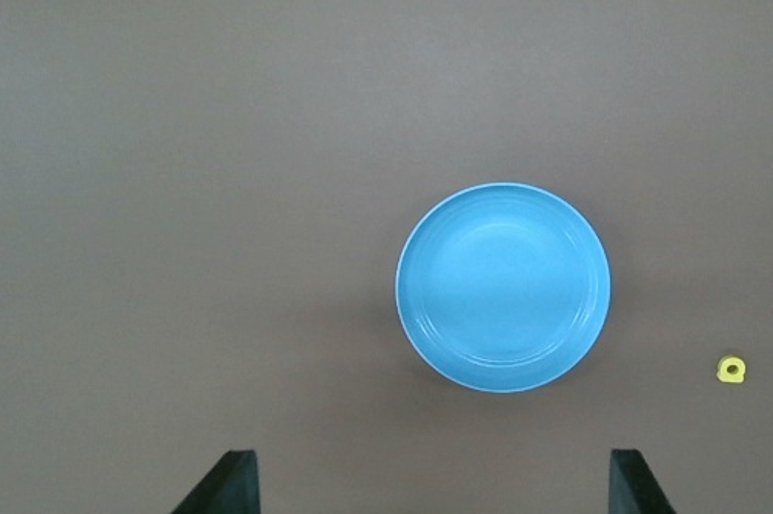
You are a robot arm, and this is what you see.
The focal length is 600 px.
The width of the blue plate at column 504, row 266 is 0.195 metres.
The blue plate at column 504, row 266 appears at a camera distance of 0.565 metres.
